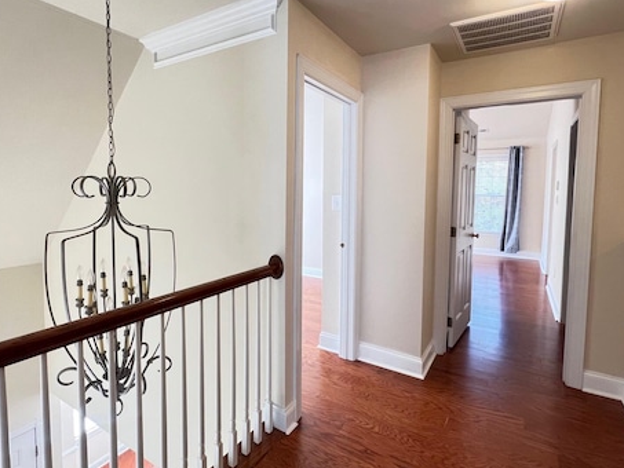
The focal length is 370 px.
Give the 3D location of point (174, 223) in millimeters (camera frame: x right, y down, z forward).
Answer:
(-939, -77, 2439)

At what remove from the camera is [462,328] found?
352 cm

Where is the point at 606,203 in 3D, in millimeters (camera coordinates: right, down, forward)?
(1874, -211, 2494)

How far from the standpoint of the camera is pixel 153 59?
2431 mm

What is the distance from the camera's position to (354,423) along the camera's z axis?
2.21 meters

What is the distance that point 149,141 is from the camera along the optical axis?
2519mm

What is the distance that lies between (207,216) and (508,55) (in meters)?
2.37

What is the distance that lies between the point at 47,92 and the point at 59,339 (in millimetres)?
2063

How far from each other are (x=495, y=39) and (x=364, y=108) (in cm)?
92

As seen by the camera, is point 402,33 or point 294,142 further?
point 402,33

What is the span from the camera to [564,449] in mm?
2087

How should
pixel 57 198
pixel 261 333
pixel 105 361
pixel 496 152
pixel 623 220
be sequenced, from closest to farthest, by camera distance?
pixel 105 361, pixel 261 333, pixel 623 220, pixel 57 198, pixel 496 152

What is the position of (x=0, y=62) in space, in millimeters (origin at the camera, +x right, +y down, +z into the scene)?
(-1839, -1014, 1997)

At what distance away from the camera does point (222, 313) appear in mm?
2248

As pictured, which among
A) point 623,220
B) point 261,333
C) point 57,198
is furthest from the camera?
point 57,198

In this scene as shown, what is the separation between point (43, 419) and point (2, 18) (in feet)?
6.87

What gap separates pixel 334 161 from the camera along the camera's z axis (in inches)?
123

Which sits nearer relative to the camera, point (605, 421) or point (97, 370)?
point (605, 421)

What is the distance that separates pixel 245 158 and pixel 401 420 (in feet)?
5.76

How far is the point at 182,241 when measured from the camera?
2.42m

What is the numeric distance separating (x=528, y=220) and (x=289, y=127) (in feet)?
22.5

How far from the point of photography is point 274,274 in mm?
1944
